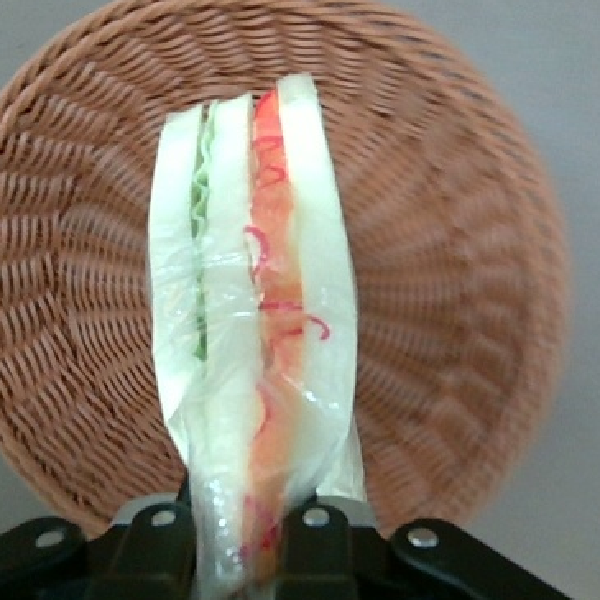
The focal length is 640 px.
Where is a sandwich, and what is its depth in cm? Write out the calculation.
Pixel: (253, 323)
Opposite edges: (154, 367), (356, 358)
Apparent size = √((356 - 154)² + (367 - 358)²) = 202 px
Real size ≈ 4.5 cm
Depth = focal length × real size / apparent size = 640 × 4.5 / 202 = 14.3 cm
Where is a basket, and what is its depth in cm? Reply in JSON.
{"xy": [449, 273], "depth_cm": 32.5}
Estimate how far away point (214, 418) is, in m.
0.131
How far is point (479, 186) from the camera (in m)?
0.293
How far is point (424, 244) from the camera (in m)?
0.324
